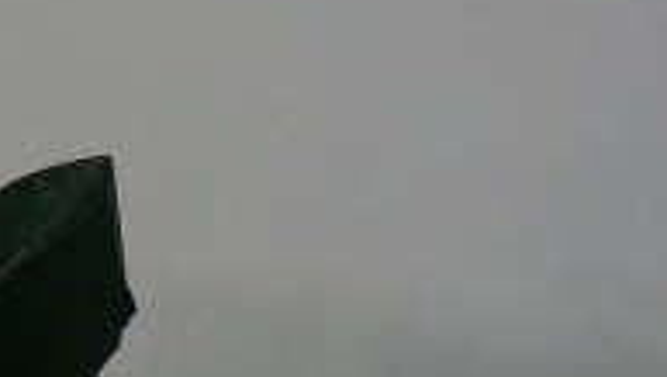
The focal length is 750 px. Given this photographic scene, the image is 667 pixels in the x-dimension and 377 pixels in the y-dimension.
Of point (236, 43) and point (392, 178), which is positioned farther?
point (236, 43)

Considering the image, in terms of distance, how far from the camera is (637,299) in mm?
154

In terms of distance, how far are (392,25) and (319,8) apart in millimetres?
26

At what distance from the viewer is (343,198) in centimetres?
18.3

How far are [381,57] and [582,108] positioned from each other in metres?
0.059

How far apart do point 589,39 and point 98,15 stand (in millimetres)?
155

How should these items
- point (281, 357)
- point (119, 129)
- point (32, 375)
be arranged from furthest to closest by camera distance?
point (119, 129), point (281, 357), point (32, 375)

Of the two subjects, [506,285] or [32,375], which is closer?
[32,375]

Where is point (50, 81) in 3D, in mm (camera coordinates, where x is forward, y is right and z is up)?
(228, -83, 32)

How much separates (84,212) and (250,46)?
0.152m

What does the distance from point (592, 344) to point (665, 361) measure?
14 millimetres

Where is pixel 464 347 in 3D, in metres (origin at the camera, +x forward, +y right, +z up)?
(0.153, 0.027, -0.032)

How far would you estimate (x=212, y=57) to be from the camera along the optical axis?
22.5 cm

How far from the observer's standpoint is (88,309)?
83 millimetres

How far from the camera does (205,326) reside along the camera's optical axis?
166 millimetres

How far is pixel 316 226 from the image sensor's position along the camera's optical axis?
0.179 metres

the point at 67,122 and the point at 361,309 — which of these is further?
the point at 67,122

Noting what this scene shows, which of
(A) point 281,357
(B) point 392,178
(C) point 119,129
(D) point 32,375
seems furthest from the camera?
(C) point 119,129

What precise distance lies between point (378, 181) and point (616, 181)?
0.057 m

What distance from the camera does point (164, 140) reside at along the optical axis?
0.673 feet

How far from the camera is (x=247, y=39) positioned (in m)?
0.229

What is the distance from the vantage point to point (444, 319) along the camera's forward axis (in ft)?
0.520

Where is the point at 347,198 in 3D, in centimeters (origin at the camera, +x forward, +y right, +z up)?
(18.3, 0.4, -0.2)
